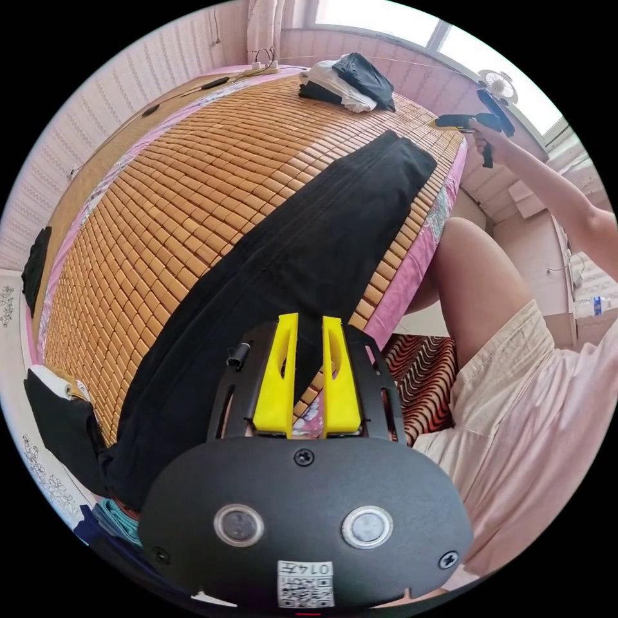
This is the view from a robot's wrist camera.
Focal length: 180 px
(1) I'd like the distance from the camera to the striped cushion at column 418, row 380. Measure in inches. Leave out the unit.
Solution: 12.6
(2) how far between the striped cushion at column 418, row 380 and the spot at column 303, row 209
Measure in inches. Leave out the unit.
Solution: 15.4
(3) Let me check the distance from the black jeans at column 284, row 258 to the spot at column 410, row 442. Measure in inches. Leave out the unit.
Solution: 15.6
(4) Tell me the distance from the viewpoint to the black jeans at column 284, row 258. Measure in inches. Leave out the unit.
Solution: 10.4
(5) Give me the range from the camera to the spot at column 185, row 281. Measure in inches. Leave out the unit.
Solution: 10.2
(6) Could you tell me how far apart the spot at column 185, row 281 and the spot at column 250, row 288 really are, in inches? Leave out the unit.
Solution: 4.9
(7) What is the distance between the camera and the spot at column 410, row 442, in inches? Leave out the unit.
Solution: 10.3
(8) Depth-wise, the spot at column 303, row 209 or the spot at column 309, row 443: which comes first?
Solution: spot at column 309, row 443
